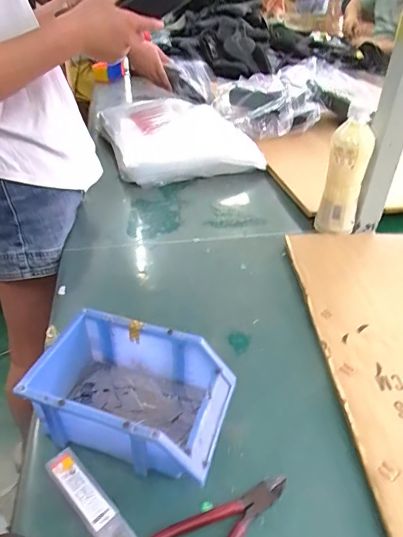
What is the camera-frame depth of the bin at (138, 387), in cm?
40.9
